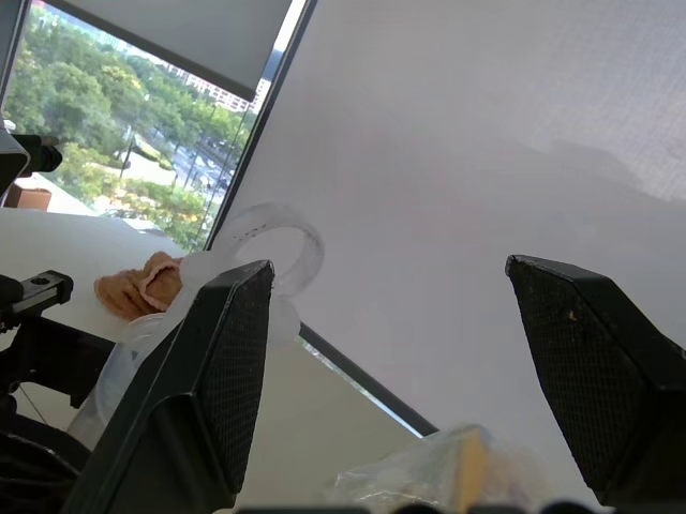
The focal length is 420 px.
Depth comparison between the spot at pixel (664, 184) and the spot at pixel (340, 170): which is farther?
the spot at pixel (340, 170)
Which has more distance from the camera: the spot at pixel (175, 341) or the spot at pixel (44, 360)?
the spot at pixel (44, 360)
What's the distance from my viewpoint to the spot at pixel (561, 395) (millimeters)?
80 millimeters
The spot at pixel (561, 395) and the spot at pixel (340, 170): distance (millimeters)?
716 millimeters
